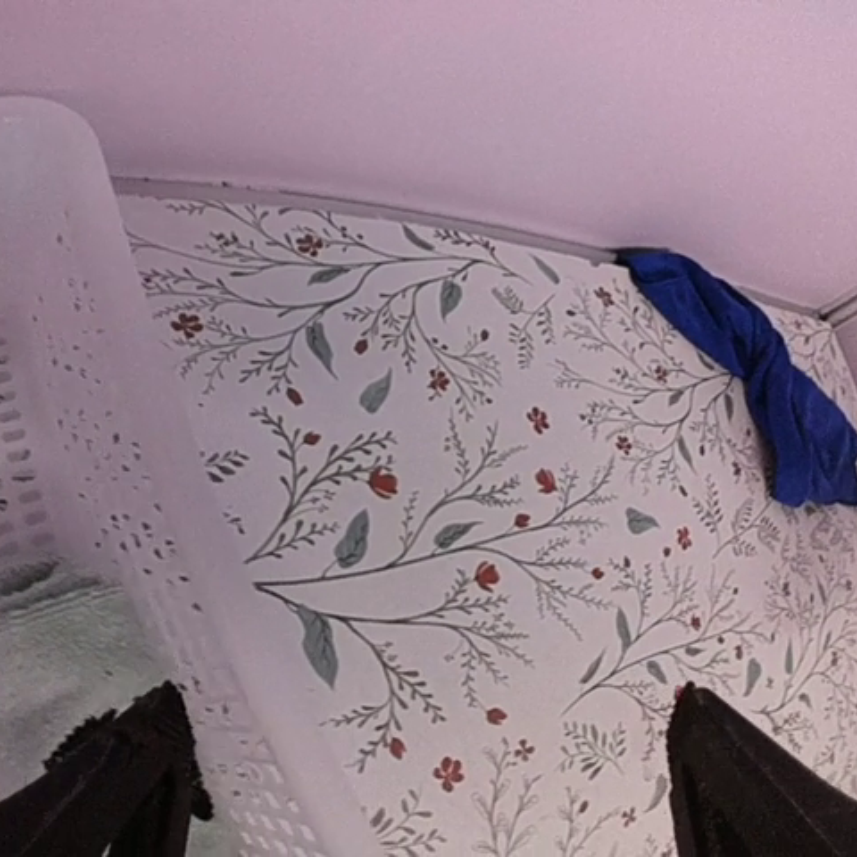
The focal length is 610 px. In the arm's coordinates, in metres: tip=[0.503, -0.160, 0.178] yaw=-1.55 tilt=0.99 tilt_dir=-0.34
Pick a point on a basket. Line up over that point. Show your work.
Basket: pixel (24, 432)
Where the gripper would land: (304, 710)
Error right in the picture ≈ -0.112 m
Error up in the picture ≈ 0.100 m
Picture right, in the arm's axes = (cos(yaw), sin(yaw)) = (cos(-1.55), sin(-1.55)) = (0.021, -1.000)
Picture up, in the arm's axes = (-sin(yaw), cos(yaw)) = (1.000, 0.021)
Move = error right × picture right + error up × picture up = -0.112 × (0.021, -1.000) + 0.100 × (1.000, 0.021) = (0.098, 0.114) m
New position = tip + move = (0.503, -0.160) + (0.098, 0.114) = (0.601, -0.046) m
Distance to move = √(0.098² + 0.114²) = 0.150 m
Lined up before the move (within 0.02 m)? 0.150 ≥ 0.02, so no
